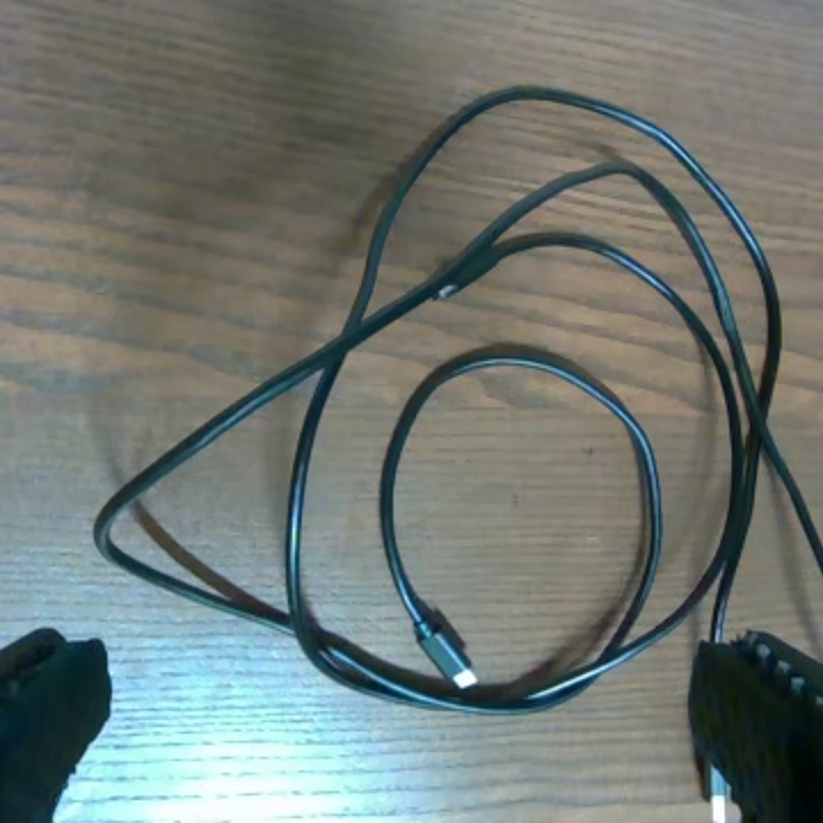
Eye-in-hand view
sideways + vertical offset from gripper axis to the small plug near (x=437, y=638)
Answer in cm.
Move 1.3 centimeters right and 12.6 centimeters down.

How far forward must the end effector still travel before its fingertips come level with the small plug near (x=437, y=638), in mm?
Approximately 142 millimeters.

